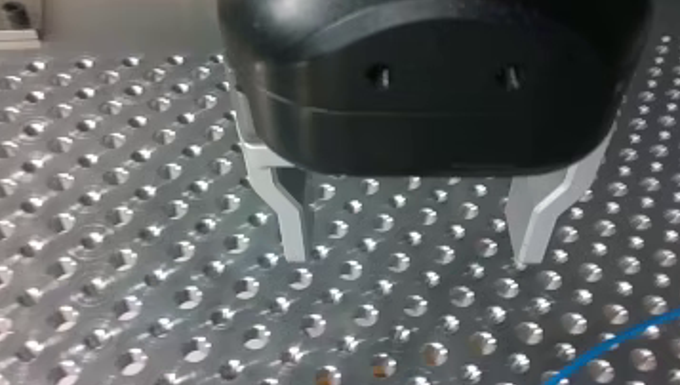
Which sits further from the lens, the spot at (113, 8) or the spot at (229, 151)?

spot at (113, 8)

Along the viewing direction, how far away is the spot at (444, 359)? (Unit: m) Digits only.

0.204

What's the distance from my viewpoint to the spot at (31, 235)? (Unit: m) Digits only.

0.216

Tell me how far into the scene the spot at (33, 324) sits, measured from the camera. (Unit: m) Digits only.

0.195

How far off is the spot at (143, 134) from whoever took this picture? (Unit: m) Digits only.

0.254

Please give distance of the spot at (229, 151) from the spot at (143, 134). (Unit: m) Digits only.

0.036

